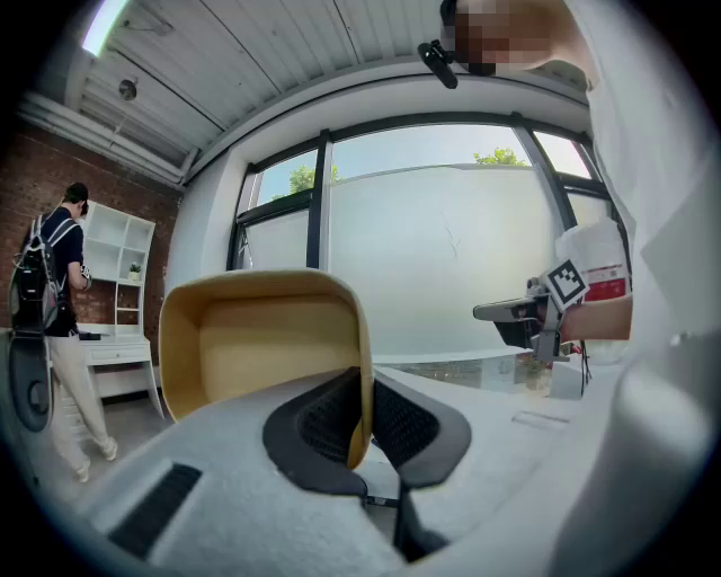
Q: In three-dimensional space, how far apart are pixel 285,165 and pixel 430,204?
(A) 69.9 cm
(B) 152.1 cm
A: (B)
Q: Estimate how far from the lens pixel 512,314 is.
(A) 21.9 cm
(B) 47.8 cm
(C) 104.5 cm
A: (A)
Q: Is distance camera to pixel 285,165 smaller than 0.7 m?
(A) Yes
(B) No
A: (B)
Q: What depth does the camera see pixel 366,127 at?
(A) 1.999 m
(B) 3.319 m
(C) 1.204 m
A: (C)
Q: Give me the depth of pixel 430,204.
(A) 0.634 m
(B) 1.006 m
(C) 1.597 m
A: (B)
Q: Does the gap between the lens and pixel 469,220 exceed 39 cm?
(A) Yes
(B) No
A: (A)
